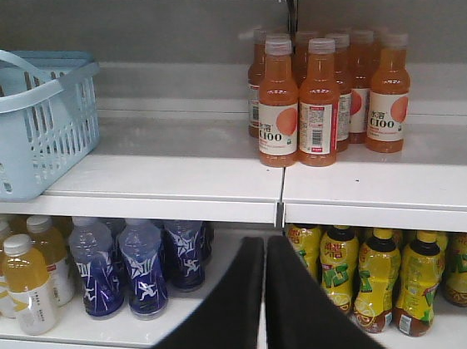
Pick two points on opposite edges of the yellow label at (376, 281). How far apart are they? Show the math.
Actual size ≈ 5.2 cm
Opposite edges: (361, 279), (393, 284)
Size in pixels = √((393 − 361)² + (284 − 279)²) = 32 px
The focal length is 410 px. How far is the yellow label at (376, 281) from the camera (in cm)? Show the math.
Depth = focal length × actual size / size in pixels = 410 × 5.2 / 32 = 66.6 cm
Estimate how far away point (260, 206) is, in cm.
57.3
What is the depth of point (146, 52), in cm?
85.6
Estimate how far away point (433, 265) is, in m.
0.657
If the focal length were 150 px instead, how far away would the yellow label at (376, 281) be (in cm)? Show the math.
Depth = focal length × actual size / size in pixels = 150 × 5.2 / 32 = 24.4 cm
